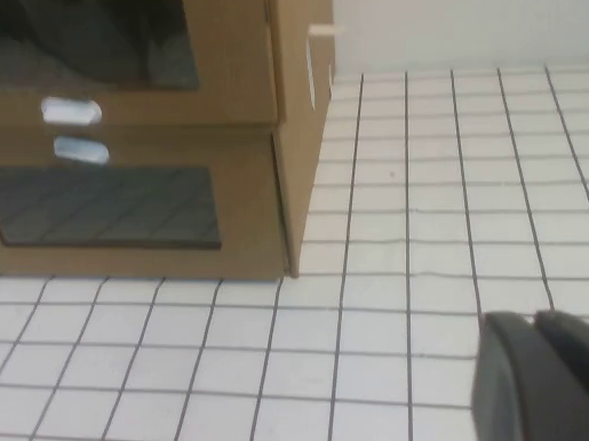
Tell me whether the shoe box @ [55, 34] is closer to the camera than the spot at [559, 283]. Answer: Yes
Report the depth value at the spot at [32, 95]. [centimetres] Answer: Maybe 43.0 cm.
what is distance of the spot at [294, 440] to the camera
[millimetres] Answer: The camera is 412 mm from the spot at [294, 440].
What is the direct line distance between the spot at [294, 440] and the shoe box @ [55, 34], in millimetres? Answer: My estimate is 279 mm.
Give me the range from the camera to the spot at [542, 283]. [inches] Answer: It's about 19.4 in away.
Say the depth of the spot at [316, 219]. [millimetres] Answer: It's roughly 571 mm from the lens.
